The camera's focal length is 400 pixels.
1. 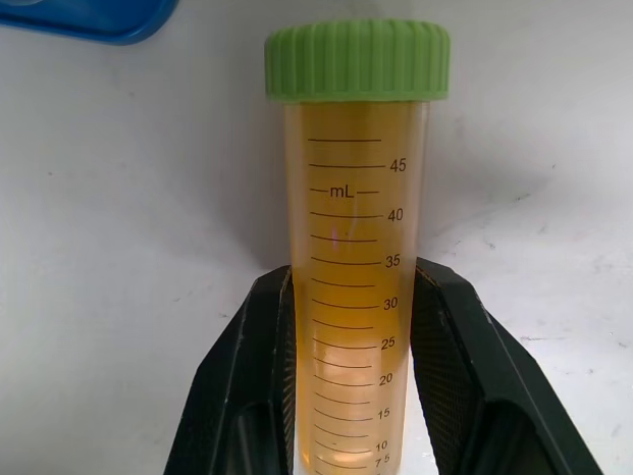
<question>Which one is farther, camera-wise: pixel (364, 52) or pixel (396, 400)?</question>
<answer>pixel (396, 400)</answer>
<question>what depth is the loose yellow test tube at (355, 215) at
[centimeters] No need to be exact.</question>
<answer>7 centimeters</answer>
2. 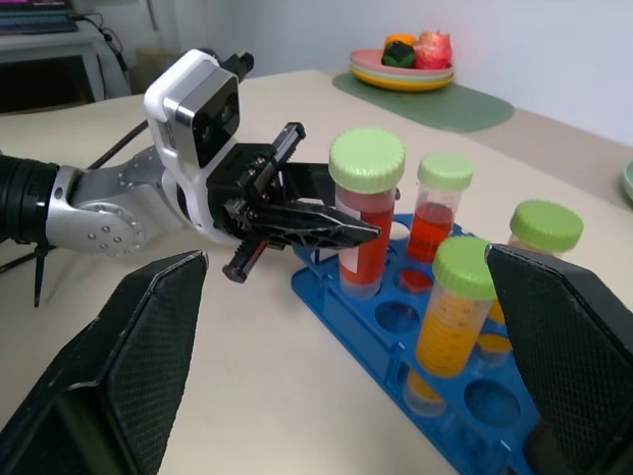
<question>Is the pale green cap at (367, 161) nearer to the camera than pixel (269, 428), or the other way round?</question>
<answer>the pale green cap at (367, 161)</answer>
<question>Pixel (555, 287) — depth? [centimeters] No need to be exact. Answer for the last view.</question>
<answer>8 centimeters</answer>
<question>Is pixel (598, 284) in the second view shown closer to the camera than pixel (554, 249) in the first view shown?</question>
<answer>yes</answer>
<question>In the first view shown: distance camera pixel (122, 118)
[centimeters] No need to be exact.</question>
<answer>10 centimeters</answer>
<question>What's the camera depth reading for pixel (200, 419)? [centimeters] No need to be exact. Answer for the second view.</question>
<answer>25 centimeters</answer>
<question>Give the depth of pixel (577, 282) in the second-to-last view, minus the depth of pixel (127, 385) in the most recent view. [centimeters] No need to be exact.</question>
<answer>5 centimeters</answer>
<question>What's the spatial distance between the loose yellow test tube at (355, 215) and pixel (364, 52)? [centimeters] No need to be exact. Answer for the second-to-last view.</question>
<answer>3 centimeters</answer>
